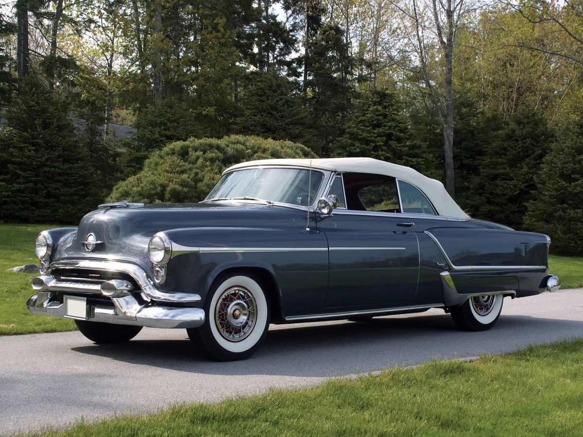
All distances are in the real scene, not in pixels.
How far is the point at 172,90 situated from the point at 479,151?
16829mm

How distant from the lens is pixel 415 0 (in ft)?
110

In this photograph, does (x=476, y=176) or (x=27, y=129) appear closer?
(x=27, y=129)

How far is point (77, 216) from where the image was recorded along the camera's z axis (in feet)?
86.6

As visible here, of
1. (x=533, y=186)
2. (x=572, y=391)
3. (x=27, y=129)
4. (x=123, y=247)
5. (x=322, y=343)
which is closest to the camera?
(x=572, y=391)

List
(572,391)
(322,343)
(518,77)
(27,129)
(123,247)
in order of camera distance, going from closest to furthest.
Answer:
(572,391) → (123,247) → (322,343) → (27,129) → (518,77)

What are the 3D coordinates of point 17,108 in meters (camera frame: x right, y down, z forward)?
(-10.73, -4.31, 26.47)

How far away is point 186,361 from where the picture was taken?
19.3 ft

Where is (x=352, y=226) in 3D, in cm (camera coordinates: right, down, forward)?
(62, 8, 691)

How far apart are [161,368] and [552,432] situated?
3.05 m

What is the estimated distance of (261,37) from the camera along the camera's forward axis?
39.2m

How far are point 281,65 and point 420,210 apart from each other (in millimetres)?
32028

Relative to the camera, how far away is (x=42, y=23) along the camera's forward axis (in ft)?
113

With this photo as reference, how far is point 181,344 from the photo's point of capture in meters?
6.84

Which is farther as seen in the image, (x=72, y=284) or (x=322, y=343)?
(x=322, y=343)

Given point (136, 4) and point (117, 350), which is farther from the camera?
point (136, 4)

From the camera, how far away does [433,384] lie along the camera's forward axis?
16.4 feet

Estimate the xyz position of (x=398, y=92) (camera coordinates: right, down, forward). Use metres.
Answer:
(7.97, -9.38, 50.47)

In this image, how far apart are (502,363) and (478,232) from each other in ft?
8.41

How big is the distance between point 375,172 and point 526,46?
19.4m

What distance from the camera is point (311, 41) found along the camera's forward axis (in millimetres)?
37594

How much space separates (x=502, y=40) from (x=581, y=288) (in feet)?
105

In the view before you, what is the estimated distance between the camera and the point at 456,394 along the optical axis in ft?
15.4
